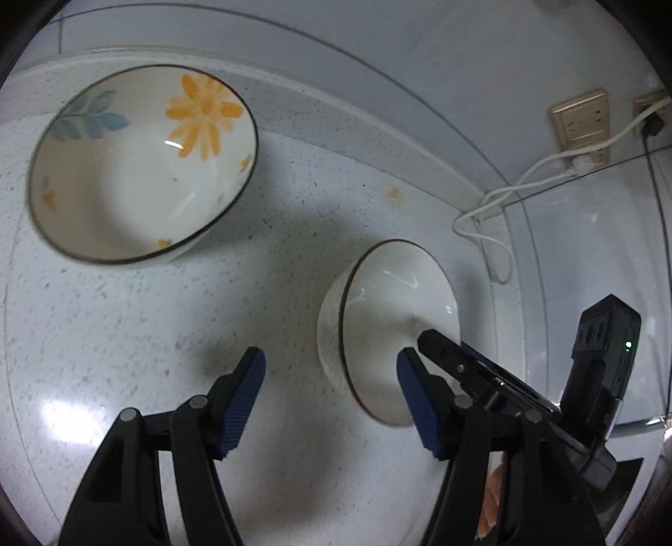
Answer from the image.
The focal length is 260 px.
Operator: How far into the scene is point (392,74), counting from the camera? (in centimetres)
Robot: That's 14.9 centimetres.
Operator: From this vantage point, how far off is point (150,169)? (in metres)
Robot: It's about 0.134 metres away.
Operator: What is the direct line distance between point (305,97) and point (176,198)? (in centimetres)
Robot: I'd say 12.4 centimetres.
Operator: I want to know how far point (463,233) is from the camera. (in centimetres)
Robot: I'd estimate 34.6 centimetres.
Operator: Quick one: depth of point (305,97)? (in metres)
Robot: About 0.165 metres from the camera.
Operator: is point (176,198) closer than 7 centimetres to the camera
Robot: no
